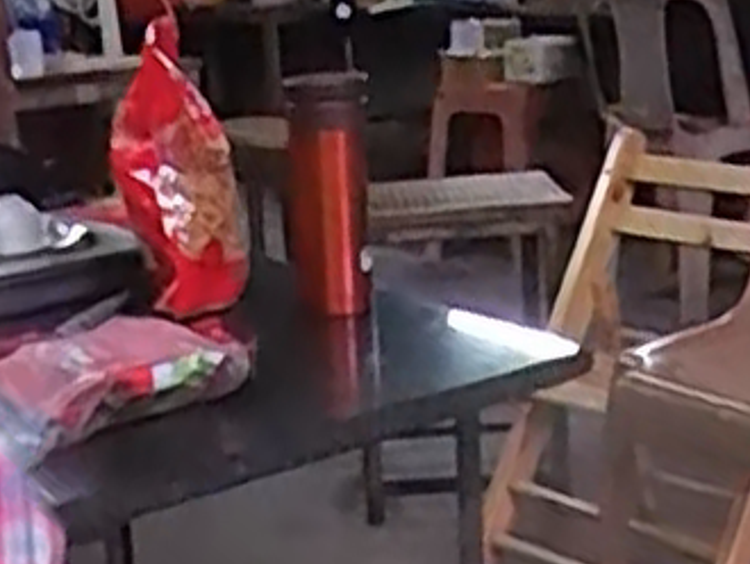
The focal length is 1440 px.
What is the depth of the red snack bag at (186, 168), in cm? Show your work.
Endpoints: (147, 28), (235, 302)
Real size ≈ 24.9 cm
Size in pixels = √((235 - 147)² + (302 - 28)²) = 288 px
Depth = focal length × real size / size in pixels = 1440 × 24.9 / 288 = 124.5 cm
